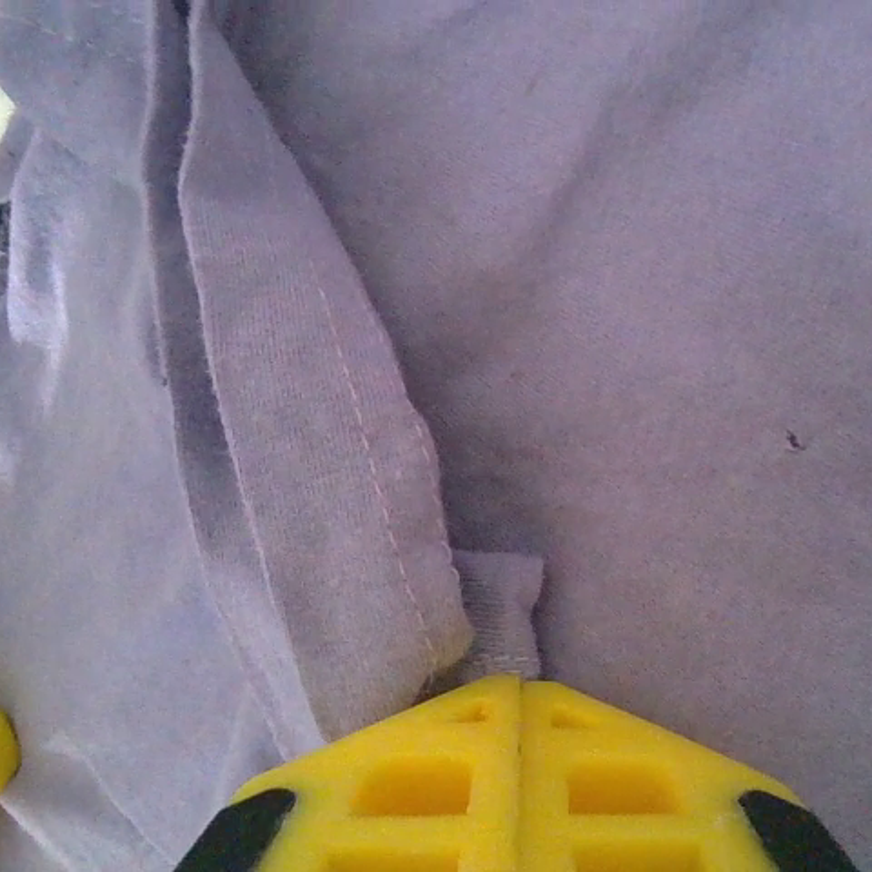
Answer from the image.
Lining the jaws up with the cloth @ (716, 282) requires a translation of 1 in right and 2 in up.
